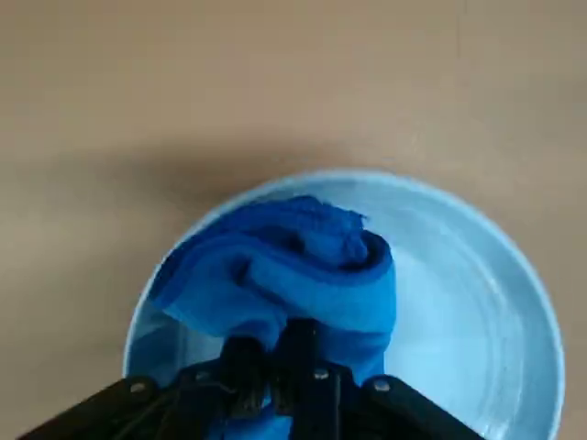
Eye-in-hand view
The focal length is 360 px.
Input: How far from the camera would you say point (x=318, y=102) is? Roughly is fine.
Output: Approximately 17 cm.
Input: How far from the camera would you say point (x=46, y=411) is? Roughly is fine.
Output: Approximately 19 cm.
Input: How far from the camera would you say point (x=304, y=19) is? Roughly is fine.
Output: Approximately 16 cm.
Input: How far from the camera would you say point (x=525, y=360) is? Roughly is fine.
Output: Approximately 17 cm.
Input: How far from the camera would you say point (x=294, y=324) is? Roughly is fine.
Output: Approximately 14 cm.
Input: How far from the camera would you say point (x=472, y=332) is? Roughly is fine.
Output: Approximately 17 cm.
